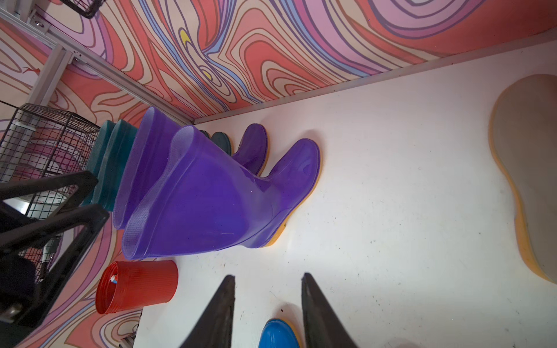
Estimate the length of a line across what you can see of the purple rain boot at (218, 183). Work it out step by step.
Physical size ~ 15.7 cm
Endpoints: (215, 145), (225, 247)
Apparent size = sqrt((225 - 215)**2 + (247 - 145)**2) = 102 px
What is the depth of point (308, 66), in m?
0.454
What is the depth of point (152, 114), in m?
0.296
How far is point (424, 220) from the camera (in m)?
0.301
